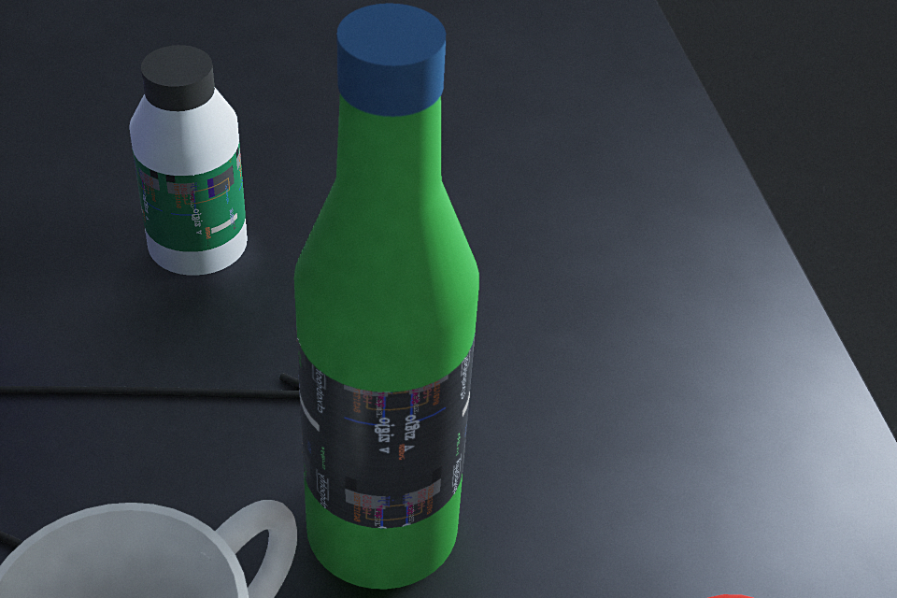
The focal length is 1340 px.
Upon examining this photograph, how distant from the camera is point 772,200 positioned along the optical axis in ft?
6.820

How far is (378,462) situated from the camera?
455 mm

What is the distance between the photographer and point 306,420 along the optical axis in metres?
0.464

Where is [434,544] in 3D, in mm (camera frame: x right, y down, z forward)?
(-5, 92, 504)

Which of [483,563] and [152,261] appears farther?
[152,261]

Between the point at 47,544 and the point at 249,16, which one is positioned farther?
the point at 249,16

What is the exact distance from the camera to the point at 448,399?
44.5 cm

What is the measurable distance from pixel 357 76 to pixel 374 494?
16.6cm

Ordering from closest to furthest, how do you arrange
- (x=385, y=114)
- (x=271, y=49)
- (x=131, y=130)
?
(x=385, y=114)
(x=131, y=130)
(x=271, y=49)

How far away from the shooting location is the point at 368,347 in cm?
41.5

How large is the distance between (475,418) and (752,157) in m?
1.673

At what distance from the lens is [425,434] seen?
45.0 cm

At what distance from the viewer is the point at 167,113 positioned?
1.869 ft

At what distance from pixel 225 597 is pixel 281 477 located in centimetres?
10.8

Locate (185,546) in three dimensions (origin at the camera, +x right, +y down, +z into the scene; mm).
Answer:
(-86, 81, 438)

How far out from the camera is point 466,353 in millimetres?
441

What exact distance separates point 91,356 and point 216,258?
0.245ft
